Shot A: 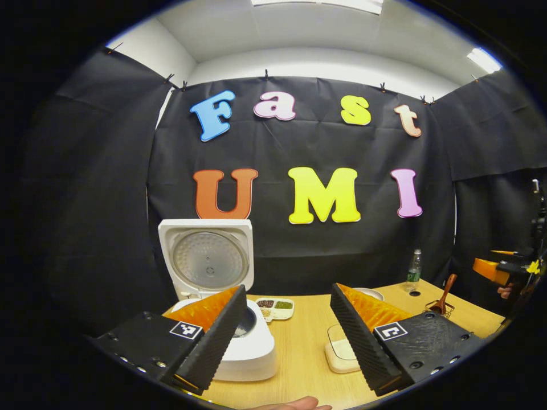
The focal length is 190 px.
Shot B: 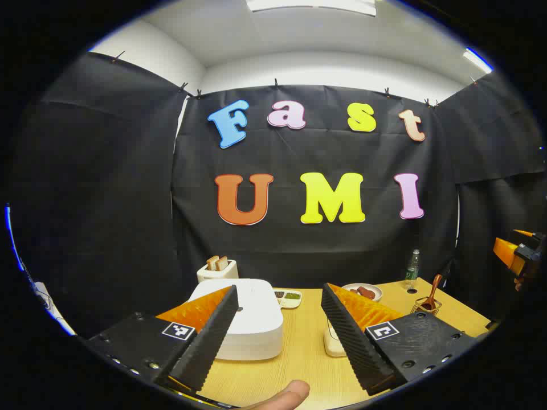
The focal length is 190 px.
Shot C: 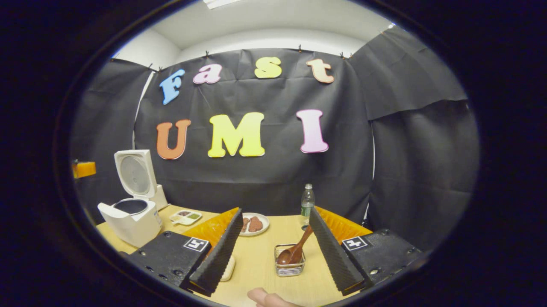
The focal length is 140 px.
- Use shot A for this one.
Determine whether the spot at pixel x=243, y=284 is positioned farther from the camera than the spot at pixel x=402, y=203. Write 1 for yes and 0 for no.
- 0
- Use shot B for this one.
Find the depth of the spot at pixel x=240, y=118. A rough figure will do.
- Depth: 92 centimetres.
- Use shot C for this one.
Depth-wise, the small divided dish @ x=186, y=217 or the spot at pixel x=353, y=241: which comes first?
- It's the spot at pixel x=353, y=241.
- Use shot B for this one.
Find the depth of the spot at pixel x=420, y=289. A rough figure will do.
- Looks like 53 centimetres.
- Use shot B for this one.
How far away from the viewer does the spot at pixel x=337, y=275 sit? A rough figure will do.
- About 80 centimetres.
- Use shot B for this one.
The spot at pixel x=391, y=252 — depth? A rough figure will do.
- Looks like 76 centimetres.
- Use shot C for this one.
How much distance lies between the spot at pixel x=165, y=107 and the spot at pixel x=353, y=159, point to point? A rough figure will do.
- It's about 137 centimetres.
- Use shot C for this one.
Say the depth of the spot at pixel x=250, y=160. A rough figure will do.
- It's 79 centimetres away.
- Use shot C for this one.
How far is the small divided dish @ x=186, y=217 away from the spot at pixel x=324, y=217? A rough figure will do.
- Roughly 72 centimetres in a straight line.
